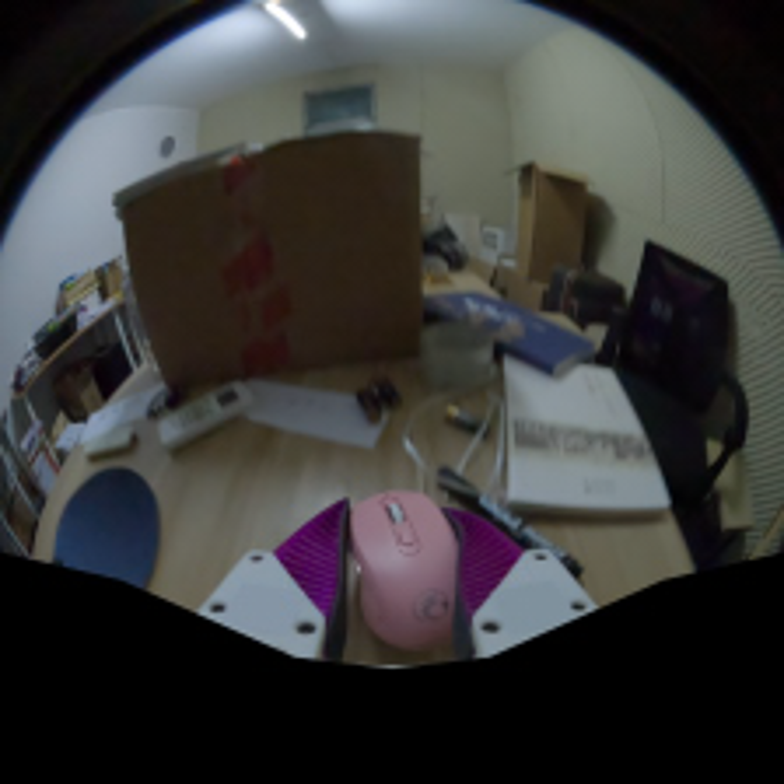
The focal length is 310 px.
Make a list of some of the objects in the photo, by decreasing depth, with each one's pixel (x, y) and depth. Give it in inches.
cardboard box: [509, 285]; 80.9 in
cardboard box: [551, 201]; 55.3 in
blue book: [523, 334]; 17.1 in
clear plastic container: [453, 355]; 13.7 in
white paper sheet: [337, 418]; 13.1 in
cardboard box: [295, 253]; 12.8 in
white remote control: [201, 418]; 12.2 in
small black object: [460, 418]; 12.2 in
white book: [575, 442]; 10.1 in
black pen: [516, 526]; 7.8 in

